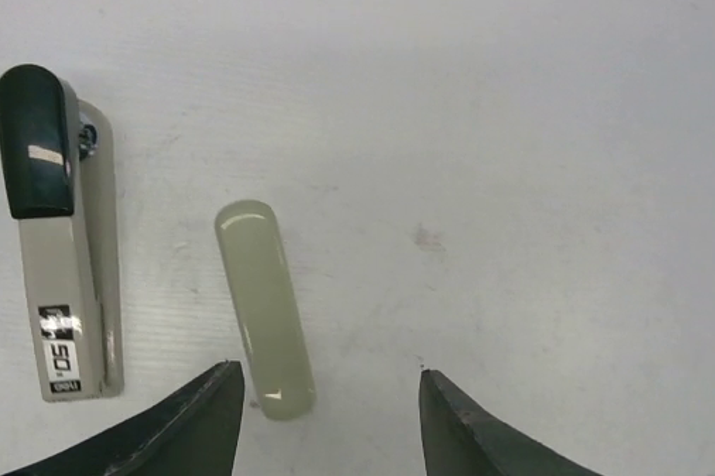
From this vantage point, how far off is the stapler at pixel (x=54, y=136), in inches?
9.1 inches
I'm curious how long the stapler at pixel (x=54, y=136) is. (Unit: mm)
140 millimetres
